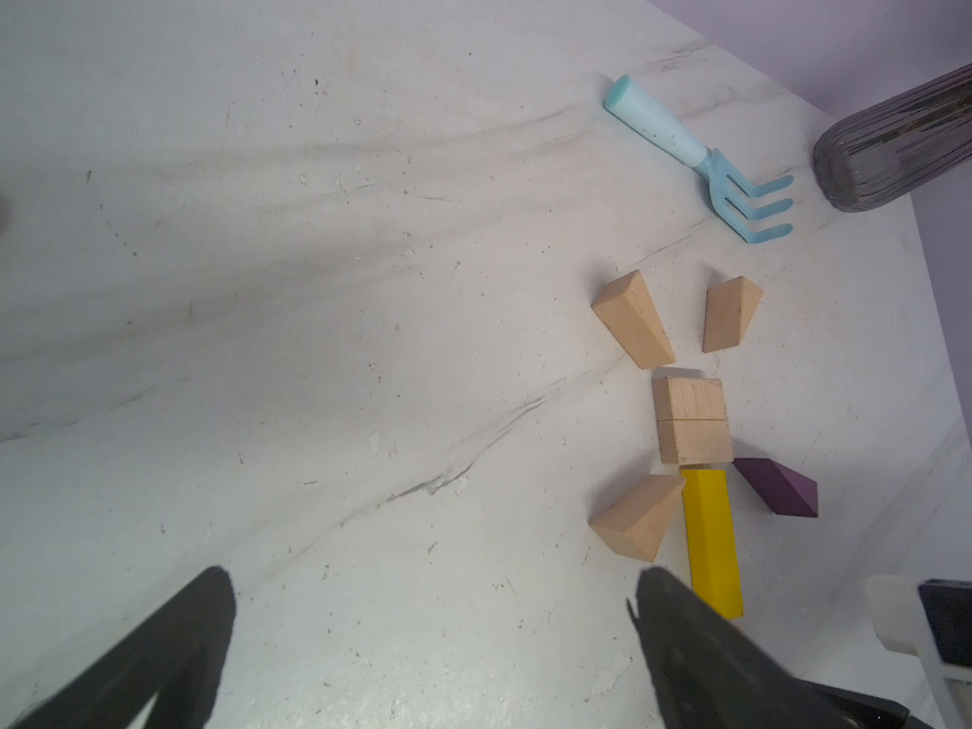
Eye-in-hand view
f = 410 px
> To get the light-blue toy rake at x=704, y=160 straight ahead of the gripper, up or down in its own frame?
In the gripper frame, pointing straight at the light-blue toy rake at x=704, y=160 requires the gripper to move up.
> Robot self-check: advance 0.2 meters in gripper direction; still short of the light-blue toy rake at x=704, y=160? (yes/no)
yes
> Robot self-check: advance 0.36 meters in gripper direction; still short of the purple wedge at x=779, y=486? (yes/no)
no
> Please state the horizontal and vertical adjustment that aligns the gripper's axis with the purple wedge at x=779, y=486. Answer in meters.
In the gripper frame, pointing the fingers straight at the purple wedge at x=779, y=486 calls for a shift of 0.261 meters right and 0.135 meters down.
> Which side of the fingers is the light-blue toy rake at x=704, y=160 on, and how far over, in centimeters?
The lateral offset of the light-blue toy rake at x=704, y=160 from the gripper fingertips is 23.9 centimeters right.
